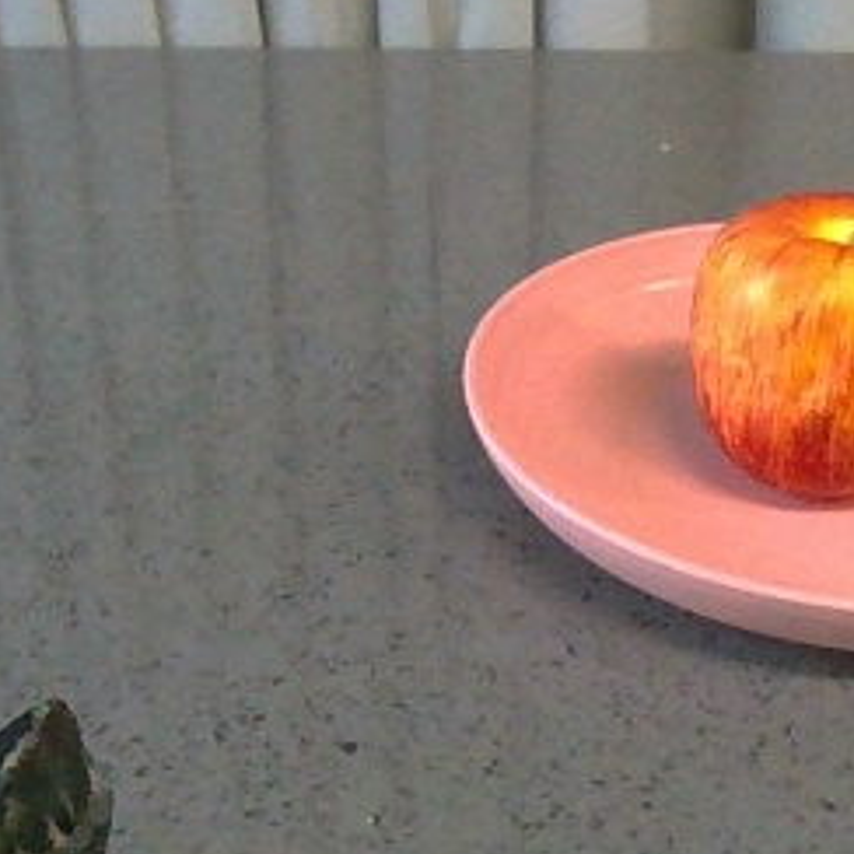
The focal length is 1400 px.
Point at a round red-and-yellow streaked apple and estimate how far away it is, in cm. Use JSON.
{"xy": [848, 309], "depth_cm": 29.4}
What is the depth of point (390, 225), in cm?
50.1
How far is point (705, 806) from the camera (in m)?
0.25
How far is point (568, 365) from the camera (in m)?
0.38
